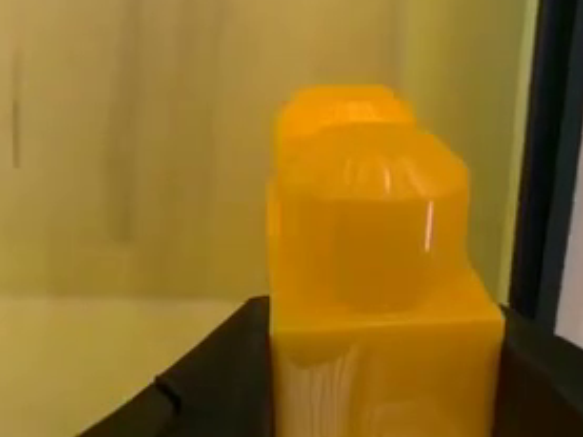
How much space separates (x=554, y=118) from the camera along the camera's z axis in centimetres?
17.2

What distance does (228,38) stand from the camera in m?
0.180

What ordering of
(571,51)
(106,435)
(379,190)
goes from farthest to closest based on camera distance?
(571,51) → (379,190) → (106,435)

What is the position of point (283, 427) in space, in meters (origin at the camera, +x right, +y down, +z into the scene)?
(-0.001, 0.028, 0.090)

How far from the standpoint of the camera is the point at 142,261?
189 mm

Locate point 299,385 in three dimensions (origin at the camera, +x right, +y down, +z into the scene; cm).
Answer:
(0.1, 2.2, 8.8)

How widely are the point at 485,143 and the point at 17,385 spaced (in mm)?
147

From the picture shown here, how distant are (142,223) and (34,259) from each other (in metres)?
0.030

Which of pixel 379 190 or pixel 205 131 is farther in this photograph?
pixel 205 131

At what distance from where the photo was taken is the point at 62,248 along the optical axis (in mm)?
186

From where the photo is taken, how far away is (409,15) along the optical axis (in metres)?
0.180

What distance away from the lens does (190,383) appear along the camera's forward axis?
0.248 ft

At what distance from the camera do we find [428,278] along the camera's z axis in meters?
0.089

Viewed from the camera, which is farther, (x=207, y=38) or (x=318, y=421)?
(x=207, y=38)

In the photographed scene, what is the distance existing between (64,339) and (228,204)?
59mm

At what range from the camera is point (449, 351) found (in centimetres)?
8.9
